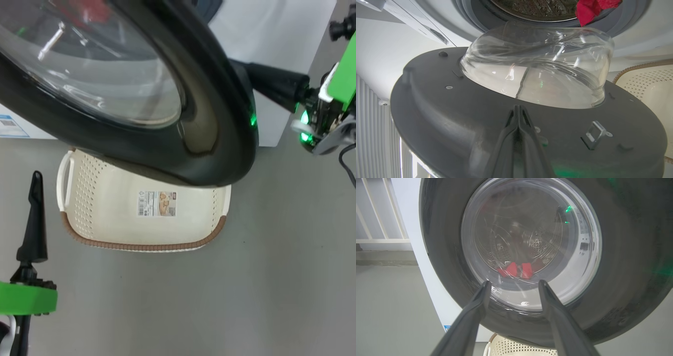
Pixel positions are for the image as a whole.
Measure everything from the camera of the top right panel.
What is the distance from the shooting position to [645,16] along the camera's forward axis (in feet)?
0.645

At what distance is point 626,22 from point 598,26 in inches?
2.42

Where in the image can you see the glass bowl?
[537, 66]

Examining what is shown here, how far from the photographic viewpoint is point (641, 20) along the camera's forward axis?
0.208m

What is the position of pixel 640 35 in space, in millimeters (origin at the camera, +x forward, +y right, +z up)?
(243, 272, 140)

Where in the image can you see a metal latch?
(594, 134)

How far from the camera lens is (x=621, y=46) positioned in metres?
0.297

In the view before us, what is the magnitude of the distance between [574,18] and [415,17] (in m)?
0.389

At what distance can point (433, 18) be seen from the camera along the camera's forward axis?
0.239 metres

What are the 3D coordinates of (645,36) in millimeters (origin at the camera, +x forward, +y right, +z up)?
(239, 278, 136)

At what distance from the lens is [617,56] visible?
1.138 ft

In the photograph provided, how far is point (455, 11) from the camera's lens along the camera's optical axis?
8.85 inches

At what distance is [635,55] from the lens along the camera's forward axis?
1.047 feet

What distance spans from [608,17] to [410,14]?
1.403 ft

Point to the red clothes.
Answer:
(591,8)

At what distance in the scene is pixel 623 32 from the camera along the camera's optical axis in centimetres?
25.1
